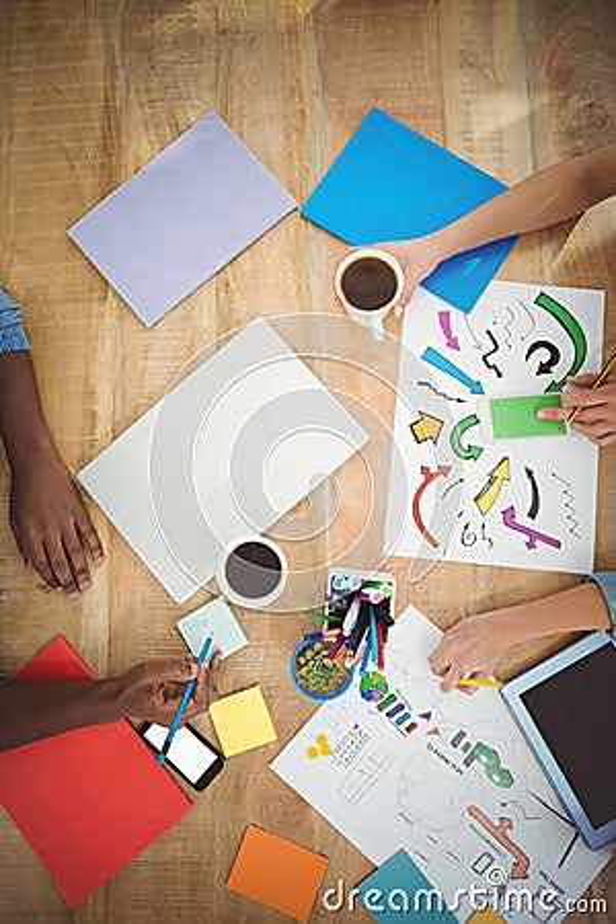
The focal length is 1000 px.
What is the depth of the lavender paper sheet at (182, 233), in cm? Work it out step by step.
Opposite edges: (107, 283), (258, 159)
Real size across the line of sight ≈ 25.2 cm
Size in the image = sqrt((258 - 107)^2 + (283 - 159)^2) = 195 px
Distance from the camera = focal length * real size / size in the image = 1000 * 25.2 / 195 = 129.2 cm
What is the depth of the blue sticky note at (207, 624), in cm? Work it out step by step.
Opposite edges: (198, 608), (226, 658)
Real size across the line of sight ≈ 7.0 cm
Size in the image = sqrt((226 - 198)^2 + (658 - 608)^2) = 57 px
Distance from the camera = focal length * real size / size in the image = 1000 * 7.0 / 57 = 122.8 cm
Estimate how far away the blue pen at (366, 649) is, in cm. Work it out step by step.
Opposite edges: (369, 629), (359, 674)
Real size across the line of sight ≈ 5.4 cm
Size in the image = sqrt((369 - 359)^2 + (674 - 629)^2) = 46 px
Distance from the camera = focal length * real size / size in the image = 1000 * 5.4 / 46 = 117.4 cm
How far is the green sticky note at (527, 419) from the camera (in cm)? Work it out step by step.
Opposite edges: (490, 426), (564, 420)
Real size across the line of sight ≈ 9.1 cm
Size in the image = sqrt((564 - 490)^2 + (426 - 420)^2) = 74 px
Distance from the camera = focal length * real size / size in the image = 1000 * 9.1 / 74 = 123.0 cm
